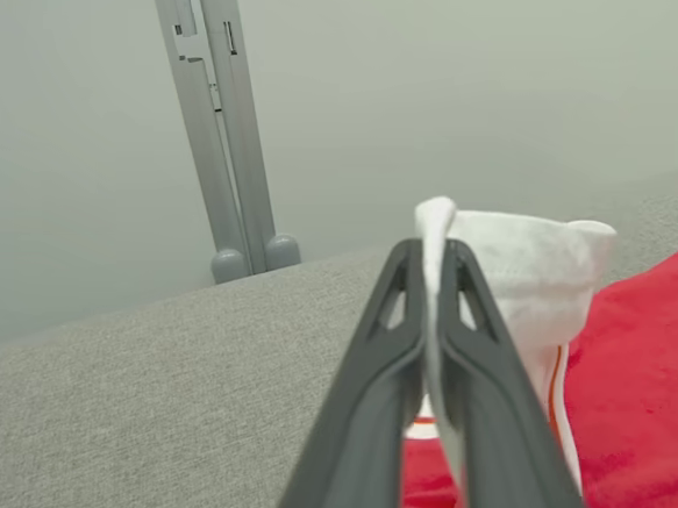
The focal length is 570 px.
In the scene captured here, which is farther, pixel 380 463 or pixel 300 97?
pixel 300 97

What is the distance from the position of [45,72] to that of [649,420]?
59.8 cm

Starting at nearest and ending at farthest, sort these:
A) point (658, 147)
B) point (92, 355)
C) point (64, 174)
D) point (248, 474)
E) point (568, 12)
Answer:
point (248, 474), point (92, 355), point (64, 174), point (568, 12), point (658, 147)

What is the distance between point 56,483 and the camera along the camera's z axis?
10.12 inches

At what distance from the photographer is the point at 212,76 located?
627 mm

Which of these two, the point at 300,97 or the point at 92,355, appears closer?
the point at 92,355

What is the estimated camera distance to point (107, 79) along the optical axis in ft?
1.959

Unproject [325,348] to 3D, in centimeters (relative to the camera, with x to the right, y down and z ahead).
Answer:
(-0.7, 5.0, 31.1)

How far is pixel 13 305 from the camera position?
26.31 inches

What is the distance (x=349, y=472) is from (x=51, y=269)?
0.678m

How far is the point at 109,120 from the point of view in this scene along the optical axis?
61.5 cm

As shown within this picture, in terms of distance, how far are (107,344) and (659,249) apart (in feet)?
1.156

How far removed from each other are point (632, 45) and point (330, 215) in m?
0.511

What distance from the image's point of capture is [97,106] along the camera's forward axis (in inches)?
23.84

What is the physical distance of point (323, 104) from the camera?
0.677 meters

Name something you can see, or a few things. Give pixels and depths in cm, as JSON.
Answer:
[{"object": "pale wall", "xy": [542, 1], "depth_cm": 70.1}, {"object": "grey metal post", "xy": [192, 47], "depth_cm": 60.9}]

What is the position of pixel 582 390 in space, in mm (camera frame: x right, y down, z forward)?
(106, 60, 240)

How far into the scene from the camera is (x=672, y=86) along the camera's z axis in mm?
830
